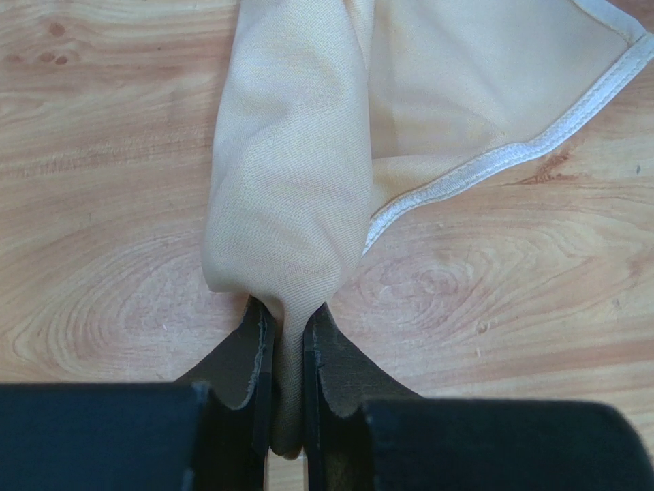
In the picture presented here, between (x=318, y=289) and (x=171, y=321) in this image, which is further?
(x=171, y=321)

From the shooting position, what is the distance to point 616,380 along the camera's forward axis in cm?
18.7

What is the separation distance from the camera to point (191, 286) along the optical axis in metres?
0.162

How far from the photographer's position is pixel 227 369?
81 millimetres

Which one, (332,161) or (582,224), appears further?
(582,224)

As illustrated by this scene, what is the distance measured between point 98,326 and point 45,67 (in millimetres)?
97

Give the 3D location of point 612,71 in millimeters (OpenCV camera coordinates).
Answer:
(109, -67, 177)

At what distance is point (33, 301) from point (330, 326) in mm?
118

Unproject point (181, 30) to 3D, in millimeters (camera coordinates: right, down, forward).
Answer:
(-54, -80, 161)

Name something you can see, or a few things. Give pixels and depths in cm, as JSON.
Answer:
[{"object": "napkin", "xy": [291, 185], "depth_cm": 12.5}]

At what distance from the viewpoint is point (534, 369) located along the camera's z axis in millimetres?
182

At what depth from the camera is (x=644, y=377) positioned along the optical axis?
189 millimetres

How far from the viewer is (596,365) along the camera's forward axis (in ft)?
0.609

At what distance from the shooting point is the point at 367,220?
140mm

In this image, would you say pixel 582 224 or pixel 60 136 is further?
pixel 582 224

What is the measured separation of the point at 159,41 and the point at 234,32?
0.028 metres

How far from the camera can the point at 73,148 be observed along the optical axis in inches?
6.13

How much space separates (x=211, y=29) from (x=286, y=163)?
2.96 inches
